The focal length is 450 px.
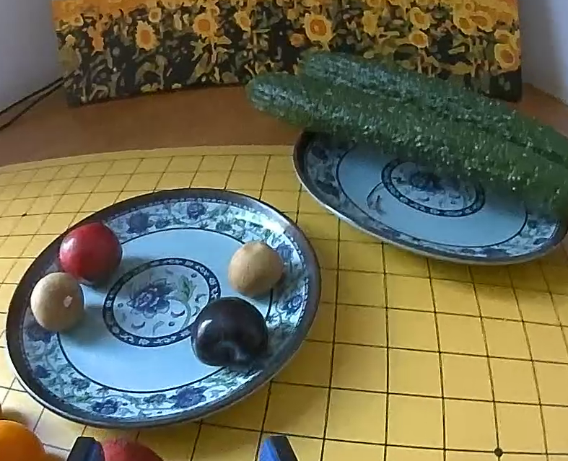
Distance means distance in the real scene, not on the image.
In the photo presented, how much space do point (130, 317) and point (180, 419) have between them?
69 mm

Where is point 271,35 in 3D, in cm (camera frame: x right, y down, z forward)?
(-0.4, -19.7, 41.8)

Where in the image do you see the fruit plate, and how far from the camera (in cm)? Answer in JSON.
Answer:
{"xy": [68, 398], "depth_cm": 15.1}

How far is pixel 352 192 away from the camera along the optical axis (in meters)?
0.259

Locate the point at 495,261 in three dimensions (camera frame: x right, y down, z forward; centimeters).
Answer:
(10.1, 0.9, 19.4)

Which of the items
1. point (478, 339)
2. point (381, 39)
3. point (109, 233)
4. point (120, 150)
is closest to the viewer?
point (478, 339)

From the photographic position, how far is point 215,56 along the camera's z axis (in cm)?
42.8

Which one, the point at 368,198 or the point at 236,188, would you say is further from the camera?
the point at 236,188

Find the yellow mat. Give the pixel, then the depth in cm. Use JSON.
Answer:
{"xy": [473, 427], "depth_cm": 15.1}

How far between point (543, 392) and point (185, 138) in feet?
0.990

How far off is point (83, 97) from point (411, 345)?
0.426 metres

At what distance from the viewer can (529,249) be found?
21.0 centimetres

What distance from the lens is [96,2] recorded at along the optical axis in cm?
40.6

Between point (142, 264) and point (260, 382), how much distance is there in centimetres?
10.2

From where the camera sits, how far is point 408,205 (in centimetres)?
25.2

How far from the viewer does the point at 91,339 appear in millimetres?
182

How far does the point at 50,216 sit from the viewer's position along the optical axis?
0.272 m

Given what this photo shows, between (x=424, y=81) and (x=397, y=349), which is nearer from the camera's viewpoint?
(x=397, y=349)

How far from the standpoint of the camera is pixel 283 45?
42.1 cm
